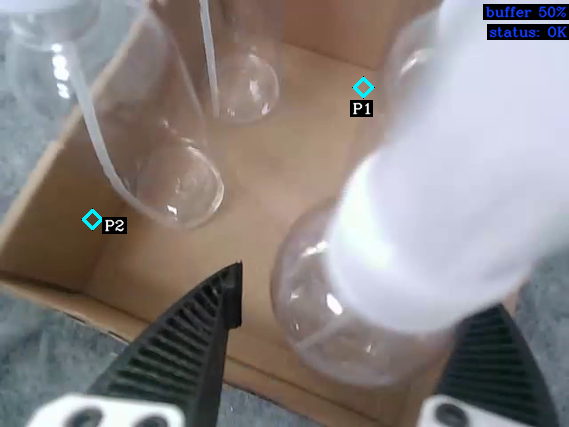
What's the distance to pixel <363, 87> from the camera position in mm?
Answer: Depth: 224mm.
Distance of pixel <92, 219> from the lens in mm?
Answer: Its depth is about 177mm.
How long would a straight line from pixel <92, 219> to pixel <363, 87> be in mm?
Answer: I get 155mm.
